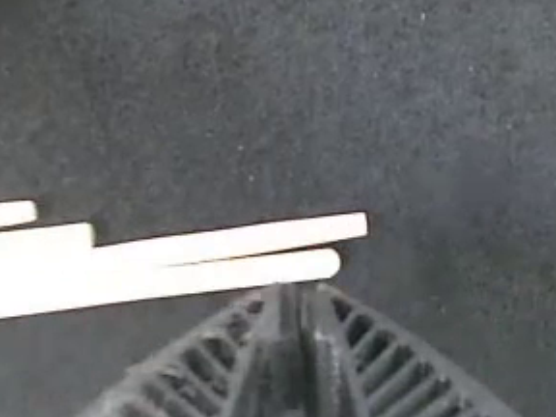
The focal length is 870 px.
From the camera, how far is the spot at (551, 159)? No need to be exact. Write numbers in words. Seventeen centimetres.
What depth would a depth sensor at the camera report for the spot at (475, 199)? No need to be exact. Write numbers in words. Seventeen centimetres.
The spot at (350, 74) is how far from the camera? No need to be exact. Write numbers in words. Eighteen centimetres.
Depth to the spot at (543, 83), please. No need to be exact. Write numbers in words. Eighteen centimetres.
Compute the depth of the spot at (184, 398) in camera coordinates. No need to be exact. Write numbers in words. Ten centimetres.
Estimate how far from the lens the spot at (4, 319) is. No need to be exact. Write numbers in words. Eighteen centimetres.
